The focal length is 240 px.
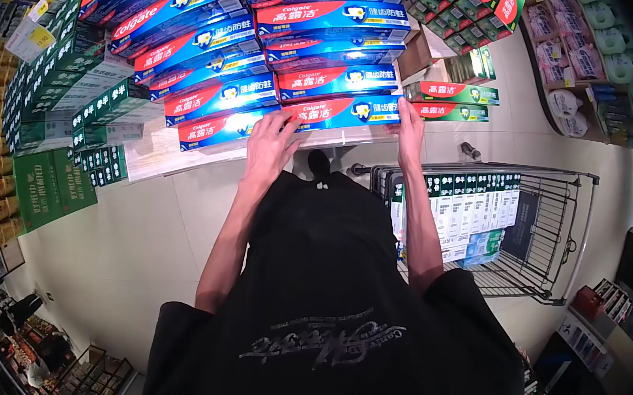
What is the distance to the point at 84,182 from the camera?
1381mm

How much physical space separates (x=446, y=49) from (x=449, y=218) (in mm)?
523

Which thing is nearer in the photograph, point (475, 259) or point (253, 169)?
point (253, 169)

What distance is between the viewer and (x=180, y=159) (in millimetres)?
564

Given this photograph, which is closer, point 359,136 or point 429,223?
point 429,223

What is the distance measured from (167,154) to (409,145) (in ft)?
1.947

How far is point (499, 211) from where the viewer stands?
2.428 feet

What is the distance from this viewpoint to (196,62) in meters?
0.327

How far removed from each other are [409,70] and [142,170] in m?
0.778

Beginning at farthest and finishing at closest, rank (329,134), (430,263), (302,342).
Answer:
(329,134) > (430,263) > (302,342)

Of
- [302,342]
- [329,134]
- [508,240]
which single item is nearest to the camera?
[302,342]

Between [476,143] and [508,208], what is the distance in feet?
2.803

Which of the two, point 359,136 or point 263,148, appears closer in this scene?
point 263,148

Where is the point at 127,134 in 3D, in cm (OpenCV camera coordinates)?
(-50.1, -17.9, 48.5)

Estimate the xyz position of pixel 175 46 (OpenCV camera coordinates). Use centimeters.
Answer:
(-23.3, -26.2, 29.9)

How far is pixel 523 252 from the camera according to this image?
28.26 inches

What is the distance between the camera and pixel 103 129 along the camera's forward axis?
38.8 centimetres

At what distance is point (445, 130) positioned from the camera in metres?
1.362

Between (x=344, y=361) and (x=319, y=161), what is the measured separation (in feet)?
4.185

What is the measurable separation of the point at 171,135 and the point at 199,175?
0.954m

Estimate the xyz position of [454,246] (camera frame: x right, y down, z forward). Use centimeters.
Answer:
(51.4, 17.6, 78.2)

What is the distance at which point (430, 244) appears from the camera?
0.397 m

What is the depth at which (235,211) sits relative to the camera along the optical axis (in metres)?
0.400
